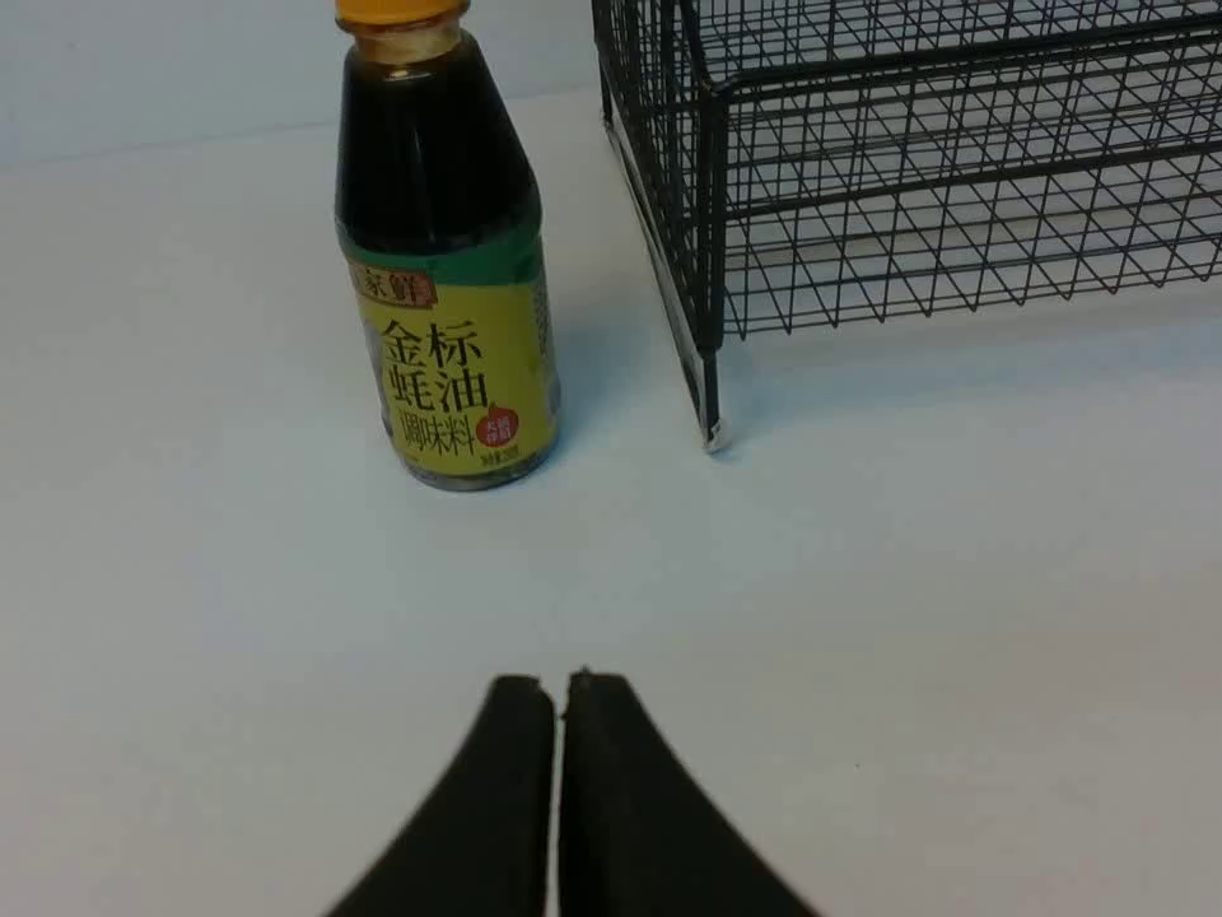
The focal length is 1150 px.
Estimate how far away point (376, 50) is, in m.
0.276
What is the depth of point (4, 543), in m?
0.356
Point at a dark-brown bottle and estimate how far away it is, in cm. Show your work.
Location: (444, 293)
Opposite edges: (343, 252), (541, 232)
Apparent size = √((541 − 343)² + (252 − 232)²) = 199 px
Actual size ≈ 5.4 cm
Distance from the camera = focal length × actual size ÷ apparent size = 1150 × 5.4 ÷ 199 = 31.2 cm
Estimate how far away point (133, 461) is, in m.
0.380
